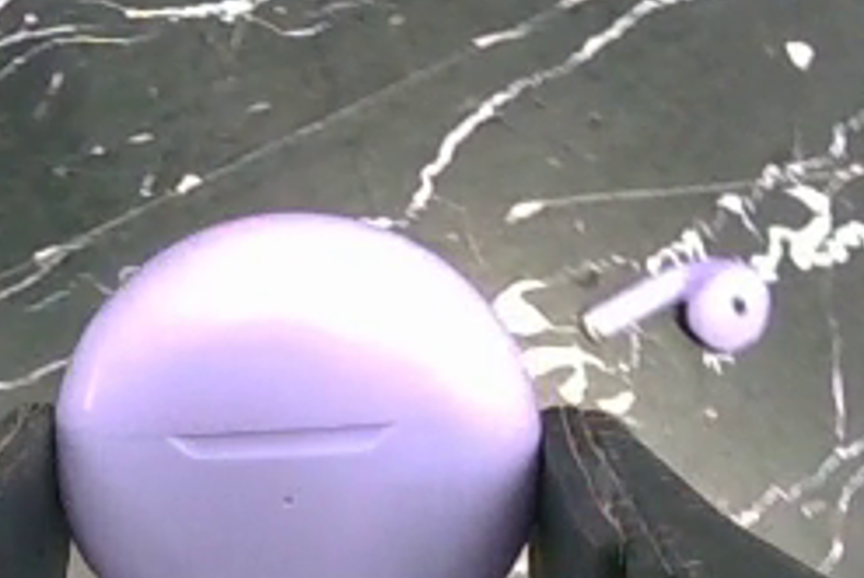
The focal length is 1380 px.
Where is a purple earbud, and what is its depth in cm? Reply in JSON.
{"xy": [701, 299], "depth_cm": 24.5}
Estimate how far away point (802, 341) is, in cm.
25.5
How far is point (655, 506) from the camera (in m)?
0.110
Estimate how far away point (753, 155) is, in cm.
26.0
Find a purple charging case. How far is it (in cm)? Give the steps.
Pixel: (295, 422)
Edges: (57, 450), (540, 450)
Apparent size = 540 - 57 = 483 px
Physical size ~ 4.7 cm
Distance from the camera = focal length * physical size / apparent size = 1380 * 4.7 / 483 = 13.4 cm
